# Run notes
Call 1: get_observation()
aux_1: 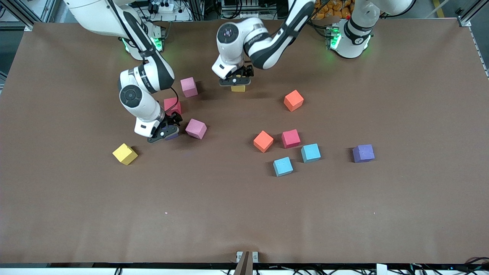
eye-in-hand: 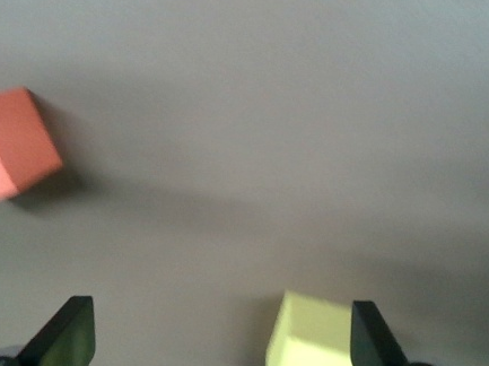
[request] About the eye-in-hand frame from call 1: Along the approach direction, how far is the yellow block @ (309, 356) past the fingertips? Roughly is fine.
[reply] 4 inches.
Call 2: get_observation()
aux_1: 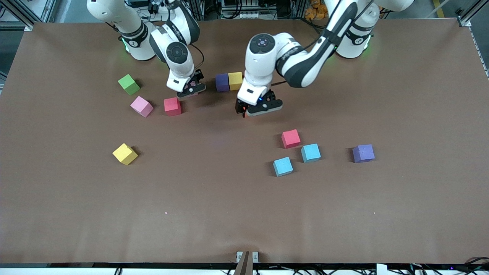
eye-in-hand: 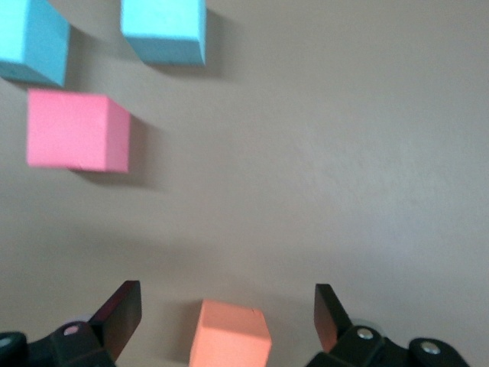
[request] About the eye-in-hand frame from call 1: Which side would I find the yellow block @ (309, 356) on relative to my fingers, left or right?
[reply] Right.
